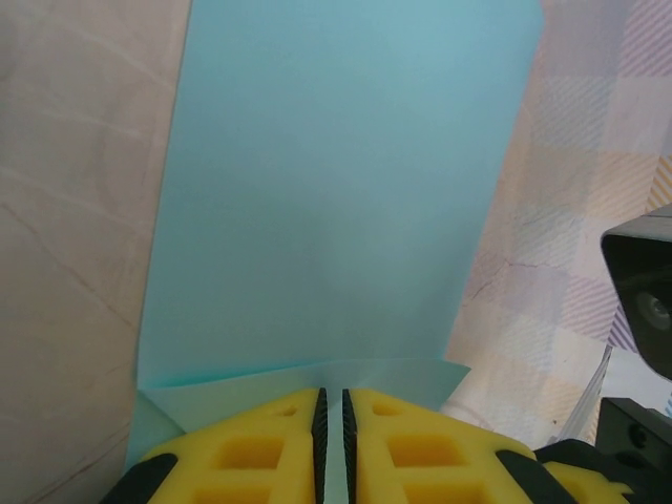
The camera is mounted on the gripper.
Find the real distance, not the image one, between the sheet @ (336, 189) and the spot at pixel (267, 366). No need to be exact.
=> 0.04m
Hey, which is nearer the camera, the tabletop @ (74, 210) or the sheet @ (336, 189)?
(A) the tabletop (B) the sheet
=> A
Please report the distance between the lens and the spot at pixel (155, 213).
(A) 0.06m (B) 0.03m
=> A
